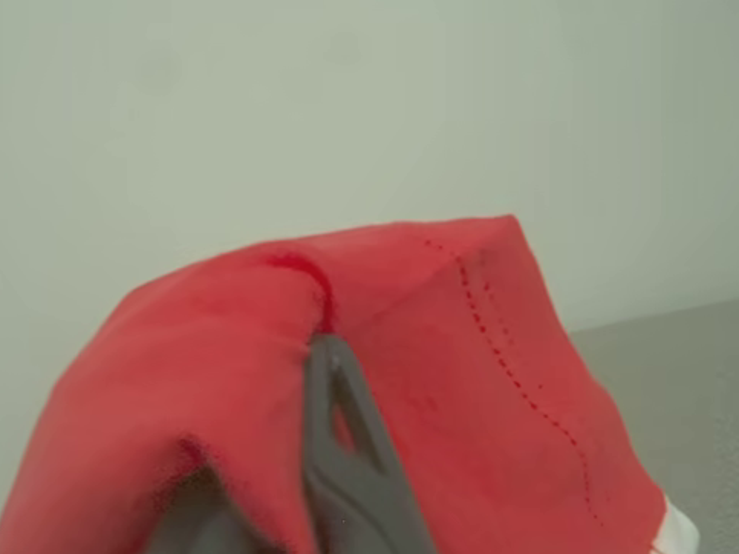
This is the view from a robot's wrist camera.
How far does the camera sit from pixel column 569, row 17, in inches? Approx. 24.2 inches
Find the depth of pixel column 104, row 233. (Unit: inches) Approx. 23.4 inches
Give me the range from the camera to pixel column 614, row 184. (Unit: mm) Approx. 667 millimetres
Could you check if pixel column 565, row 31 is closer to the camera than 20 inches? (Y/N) N
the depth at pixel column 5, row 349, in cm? Approx. 60.5 centimetres
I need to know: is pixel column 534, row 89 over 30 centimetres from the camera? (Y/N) Y
